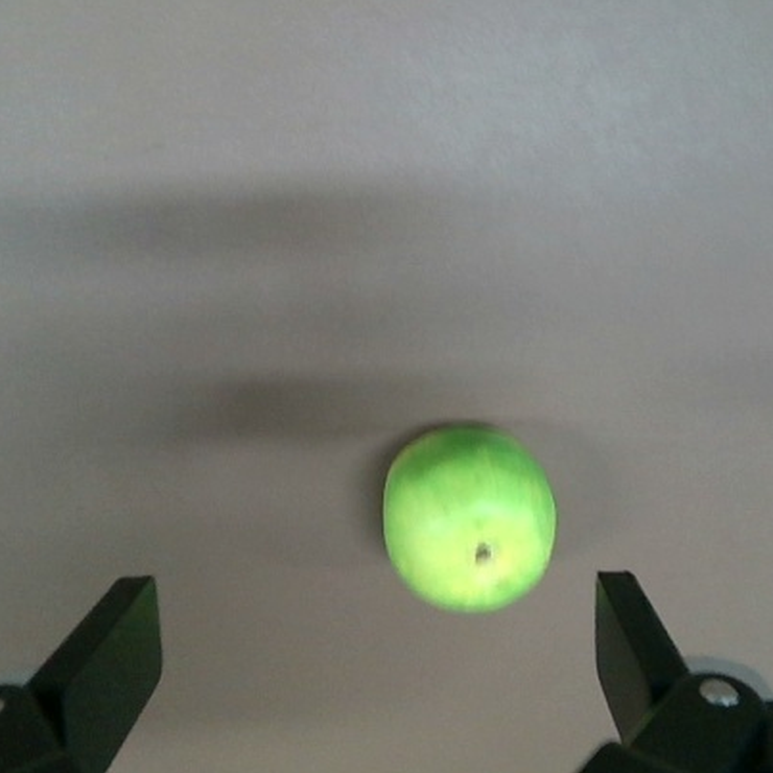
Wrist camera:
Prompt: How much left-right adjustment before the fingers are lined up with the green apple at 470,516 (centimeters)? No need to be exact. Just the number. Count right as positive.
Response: +3

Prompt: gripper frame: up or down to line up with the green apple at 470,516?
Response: down

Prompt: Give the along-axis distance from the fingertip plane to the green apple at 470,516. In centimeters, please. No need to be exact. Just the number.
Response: 14

